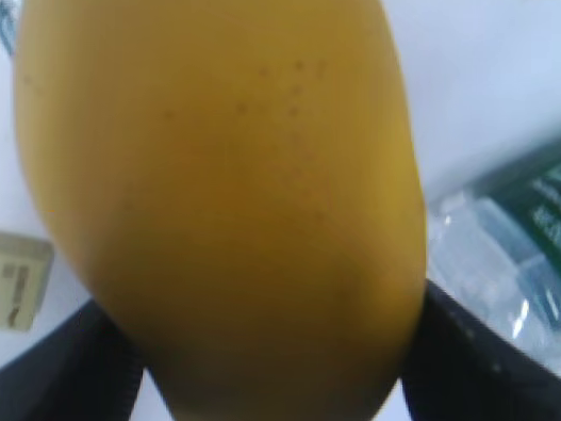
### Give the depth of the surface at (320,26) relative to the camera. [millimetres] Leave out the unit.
66

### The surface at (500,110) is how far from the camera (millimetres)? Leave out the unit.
180

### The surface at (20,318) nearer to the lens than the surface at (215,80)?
no

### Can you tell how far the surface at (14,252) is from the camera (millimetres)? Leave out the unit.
165

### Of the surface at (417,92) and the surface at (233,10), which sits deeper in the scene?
surface at (417,92)

